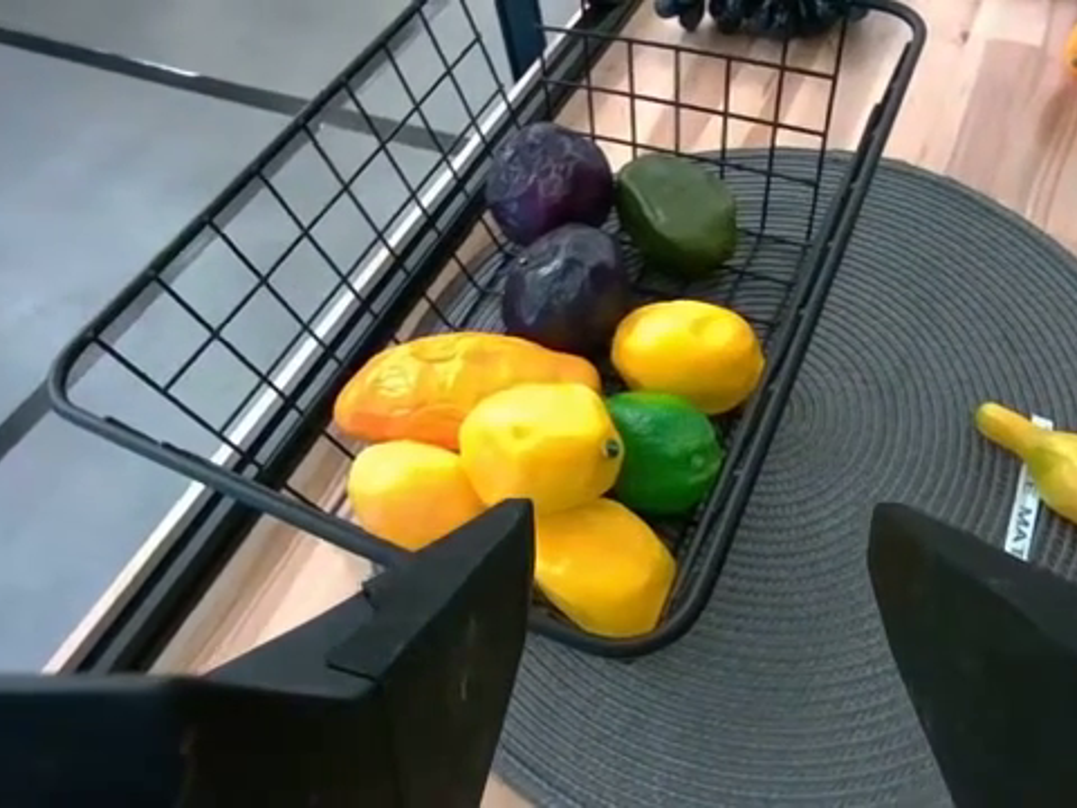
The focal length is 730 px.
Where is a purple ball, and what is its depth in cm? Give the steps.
Location: (548, 176)
Edges: (486, 195), (608, 163)
Span in the image = √((608 − 486)² + (195 − 163)²) = 126 px
Real span ≈ 6.4 cm
Depth = focal length × real span / span in the image = 730 × 6.4 / 126 = 37.1 cm
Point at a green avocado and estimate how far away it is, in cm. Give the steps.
Location: (674, 198)
Edges: (620, 215), (737, 215)
Span in the image = 737 − 620 = 117 px
Real span ≈ 6.1 cm
Depth = focal length × real span / span in the image = 730 × 6.1 / 117 = 38.1 cm
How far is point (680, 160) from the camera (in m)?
0.39
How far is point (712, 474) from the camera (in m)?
0.28
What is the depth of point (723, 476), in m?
0.26
